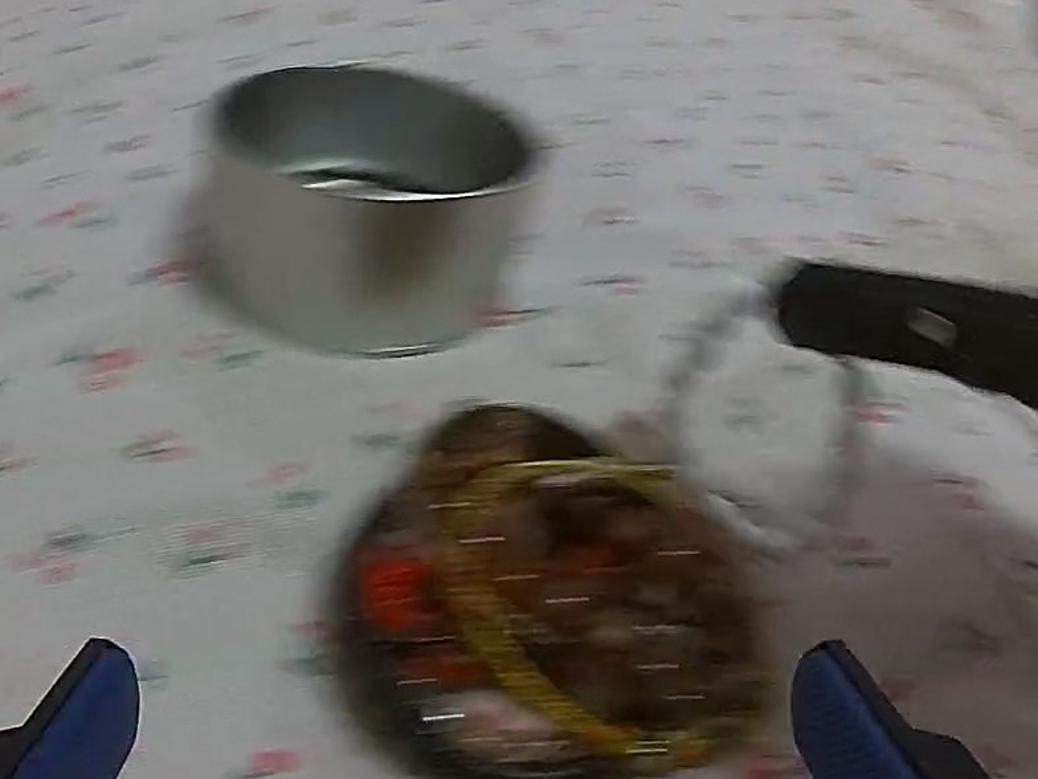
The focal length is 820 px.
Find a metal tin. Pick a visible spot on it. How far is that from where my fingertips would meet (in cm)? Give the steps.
Where the fingertips would meet: at (457, 633), depth ≈ 13.1 cm
Metal tin: at (366, 200), depth ≈ 20.1 cm
Ahead = object depth − fingertip depth = 20.1 − 13.1 = 7.0 cm
Right of the fingertips ≈ -2.3 cm
Down from the fingertips ≈ -9.0 cm
Distance = √(ahead² + right² + down²) = √(7.0² + (-2.3)² + (-9.0)²) = 11.6 cm
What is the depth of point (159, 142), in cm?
28.1
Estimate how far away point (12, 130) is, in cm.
26.7
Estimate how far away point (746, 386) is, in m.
0.24
